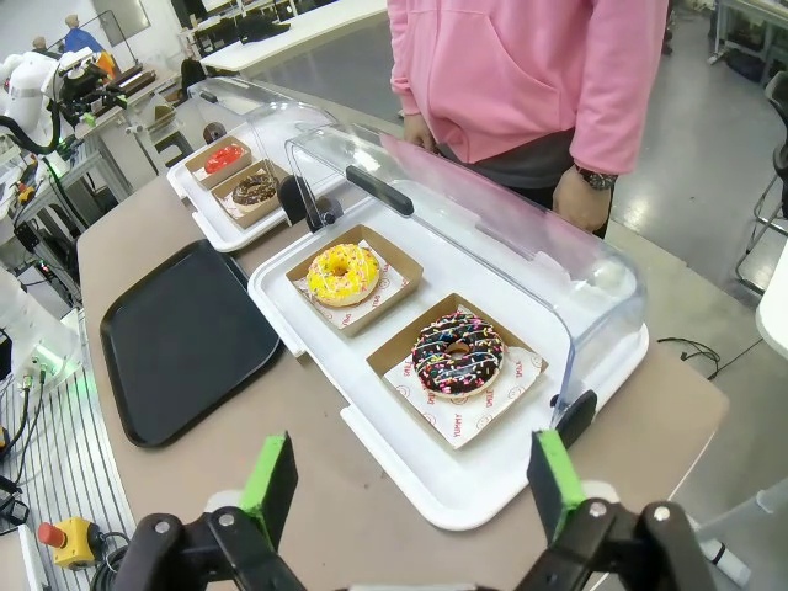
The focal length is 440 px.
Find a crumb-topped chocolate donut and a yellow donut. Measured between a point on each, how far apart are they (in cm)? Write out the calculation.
Crumb-topped chocolate donut: pixel (259, 187), depth ≈ 75.1 cm
Yellow donut: pixel (342, 276), depth ≈ 54.4 cm
Gap across the image ≈ 24.9 cm
Depth gap = 75.1 - 54.4 = 20.7 cm
Distance = √(gap across the image² + depth gap²) = √(24.9² + 20.7²) = 32.4 cm
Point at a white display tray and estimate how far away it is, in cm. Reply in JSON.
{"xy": [461, 486], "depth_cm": 38.4}
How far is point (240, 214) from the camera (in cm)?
75.5
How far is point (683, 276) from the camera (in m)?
1.387
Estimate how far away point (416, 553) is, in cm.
35.7
